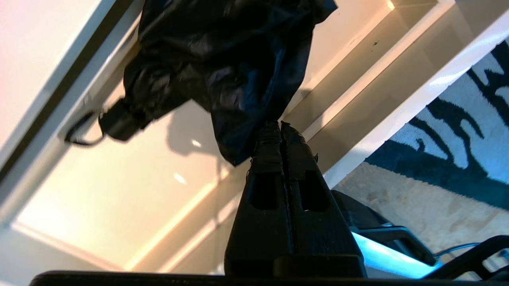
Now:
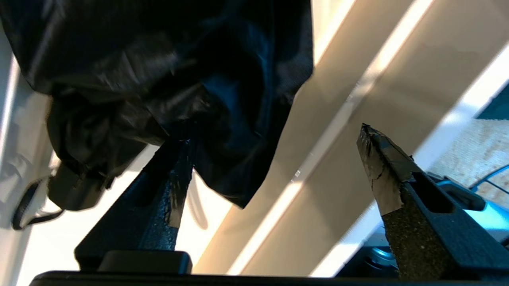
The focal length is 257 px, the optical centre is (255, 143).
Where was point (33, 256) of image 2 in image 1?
[57, 170]
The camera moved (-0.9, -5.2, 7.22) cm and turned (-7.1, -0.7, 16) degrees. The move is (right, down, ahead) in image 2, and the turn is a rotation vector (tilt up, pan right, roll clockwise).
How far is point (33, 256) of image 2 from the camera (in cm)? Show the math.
Same point in image 1: (57, 170)
Lens distortion: small
Without the rotation = (57, 170) rotated by (7.1, 0.7, -16) degrees = (76, 190)
Shift in y = 190 − 256 = -66 px
Pixels from centre = 190 − 143 = 47 px
Depth = (focal length × move down − pixels from centre × move ahead) ÷ shift = (257 × (-5.2) − 47 × 7.22) ÷ (-66) = (-1336.4 − 339.34) ÷ (-66) = -1675.74 ÷ (-66) = 25.4 cm
